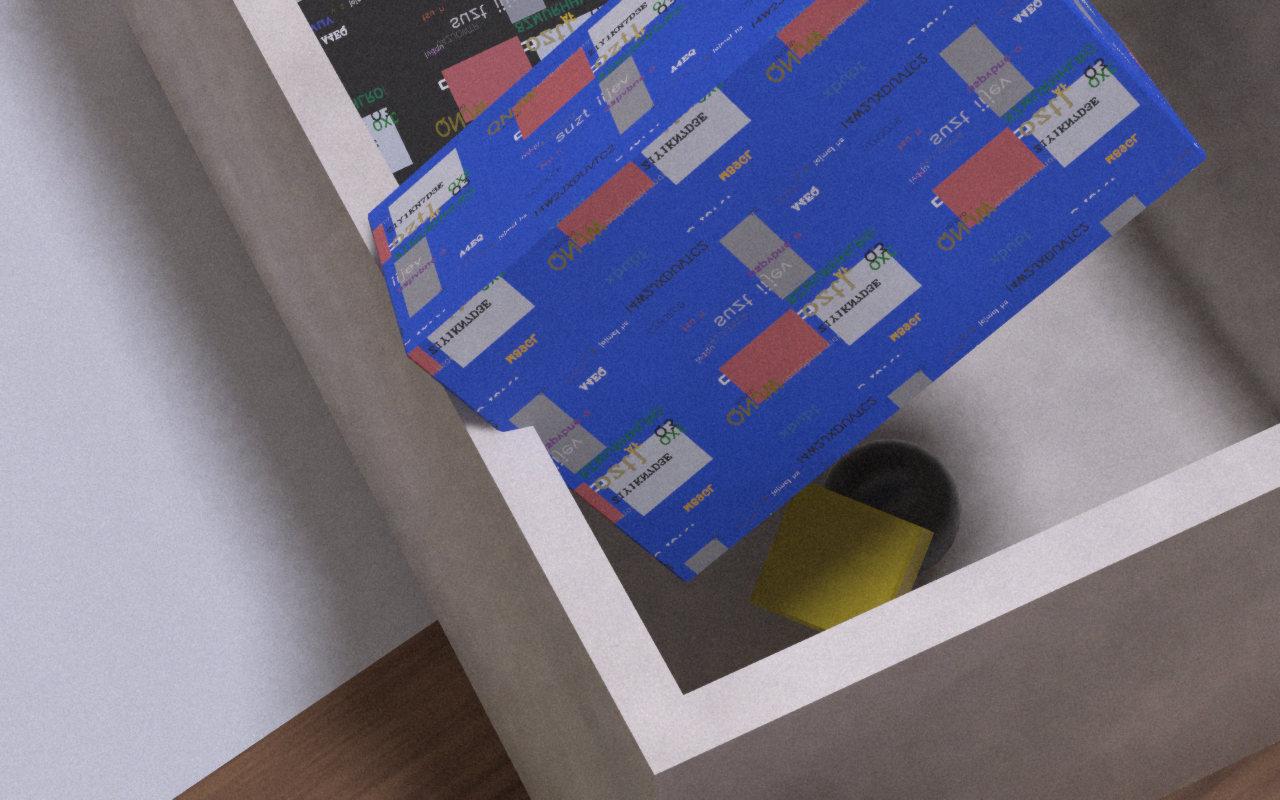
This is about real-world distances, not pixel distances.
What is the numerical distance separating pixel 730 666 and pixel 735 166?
22.0 cm

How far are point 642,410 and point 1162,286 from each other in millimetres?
267

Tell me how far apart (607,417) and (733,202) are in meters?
0.06

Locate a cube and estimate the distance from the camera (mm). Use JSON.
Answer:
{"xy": [837, 559], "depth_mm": 790}

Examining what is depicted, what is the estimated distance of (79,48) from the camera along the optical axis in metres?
0.96

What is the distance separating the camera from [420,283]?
2.241 ft

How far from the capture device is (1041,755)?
749 millimetres

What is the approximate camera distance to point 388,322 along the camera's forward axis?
2.390 feet

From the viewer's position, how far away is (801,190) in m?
0.67

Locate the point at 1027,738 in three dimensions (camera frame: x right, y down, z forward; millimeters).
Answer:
(94, 82, 734)

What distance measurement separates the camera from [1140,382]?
88.8 centimetres

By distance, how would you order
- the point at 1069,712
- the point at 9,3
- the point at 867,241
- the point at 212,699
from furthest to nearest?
the point at 9,3 > the point at 212,699 > the point at 1069,712 > the point at 867,241

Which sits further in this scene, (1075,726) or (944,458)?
(944,458)

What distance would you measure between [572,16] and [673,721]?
21.5 centimetres

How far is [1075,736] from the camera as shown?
0.75 metres

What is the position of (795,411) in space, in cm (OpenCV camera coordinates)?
(3.6, 0.3, 70.2)

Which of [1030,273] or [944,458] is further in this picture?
[944,458]

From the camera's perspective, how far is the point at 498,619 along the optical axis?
29.65 inches
